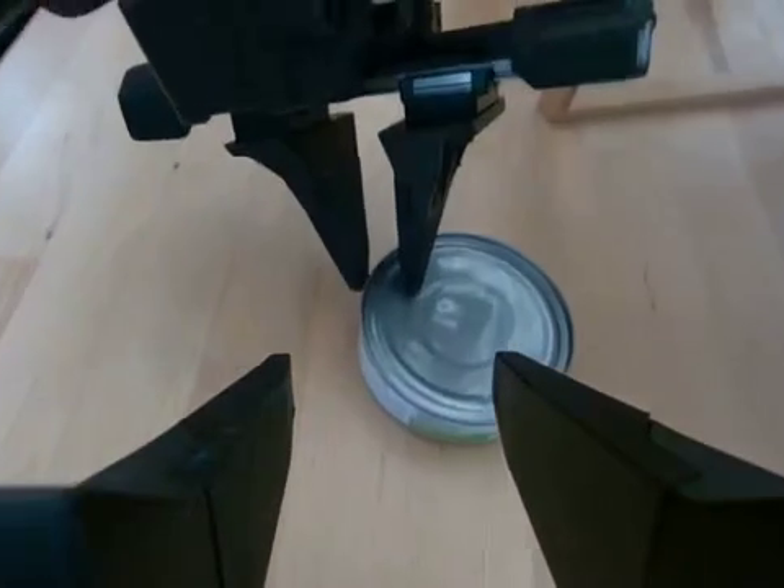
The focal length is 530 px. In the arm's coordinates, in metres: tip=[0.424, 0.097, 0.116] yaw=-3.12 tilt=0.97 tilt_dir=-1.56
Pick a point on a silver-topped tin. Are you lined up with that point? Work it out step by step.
Silver-topped tin: pixel (489, 307)
Spot straight below the gripper: (362, 520)
Gap right in the image ≈ 0.051 m
Gap up in the image ≈ 0.072 m
Image right, in the arm's axes = (cos(yaw), sin(yaw)) = (cos(-3.12), sin(-3.12)) = (-1.000, -0.022)
Image up, in the arm's axes = (-sin(yaw), cos(yaw)) = (0.022, -1.000)
Move = gap right × image right + gap up × image up = 0.051 × (-1.000, -0.022) + 0.072 × (0.022, -1.000) = (-0.049, -0.073) m
Target = tip + move = (0.424, 0.097) + (-0.049, -0.073) = (0.375, 0.024) m
Length of the move = √((-0.049)² + (-0.073)²) = 0.088 m
Lined up (within 0.02 m)? 0.088 ≥ 0.02, so no
